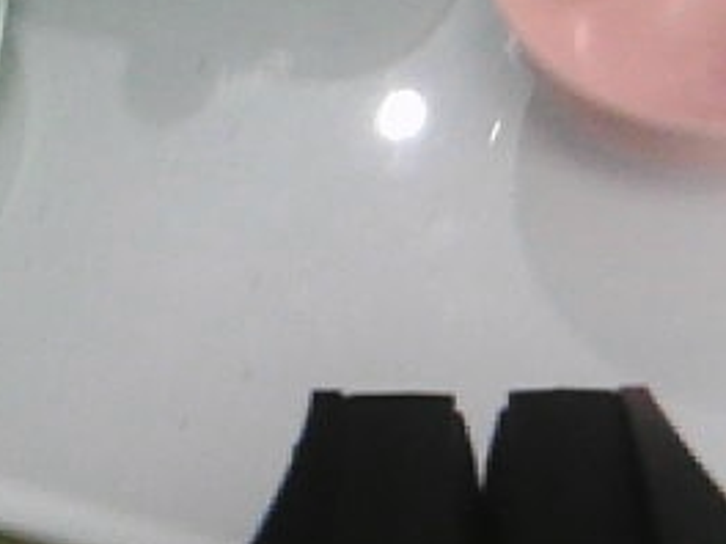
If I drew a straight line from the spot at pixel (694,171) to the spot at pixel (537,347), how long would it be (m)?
Around 0.074 m.
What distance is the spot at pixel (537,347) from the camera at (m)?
Around 0.380 m.
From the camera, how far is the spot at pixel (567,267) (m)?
Around 0.390 m.
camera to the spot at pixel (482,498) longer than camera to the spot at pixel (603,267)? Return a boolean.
False
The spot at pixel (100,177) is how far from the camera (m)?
Around 0.421 m.
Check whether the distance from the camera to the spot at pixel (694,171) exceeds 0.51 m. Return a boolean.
False
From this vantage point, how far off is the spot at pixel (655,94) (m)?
Around 0.401 m.
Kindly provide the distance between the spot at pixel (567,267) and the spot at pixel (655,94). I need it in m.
Around 0.061 m.
